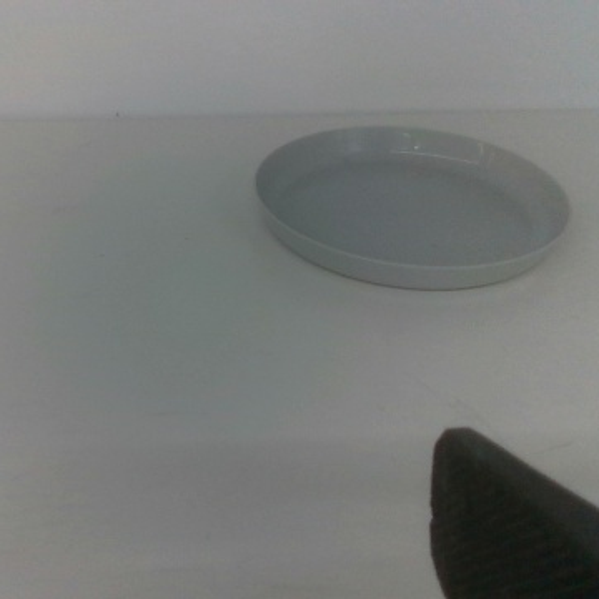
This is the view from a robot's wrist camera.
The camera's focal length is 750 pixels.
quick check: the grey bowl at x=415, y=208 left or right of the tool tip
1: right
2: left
1
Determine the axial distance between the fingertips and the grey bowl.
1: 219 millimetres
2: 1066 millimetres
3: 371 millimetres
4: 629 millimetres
3
